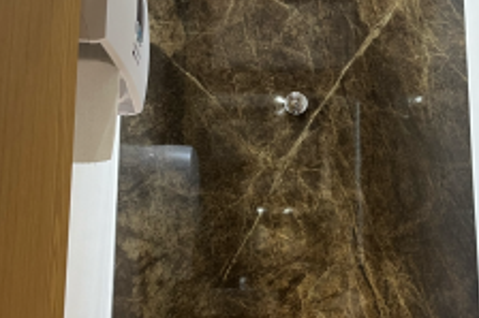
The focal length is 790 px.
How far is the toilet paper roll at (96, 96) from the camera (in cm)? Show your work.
Endpoints: (99, 43), (94, 162)
Real span ≈ 20.2 cm
Span in pixels = sqrt((99 - 94)^2 + (162 - 43)^2) = 119 px
Distance from the camera = focal length * real span / span in pixels = 790 * 20.2 / 119 = 134.1 cm
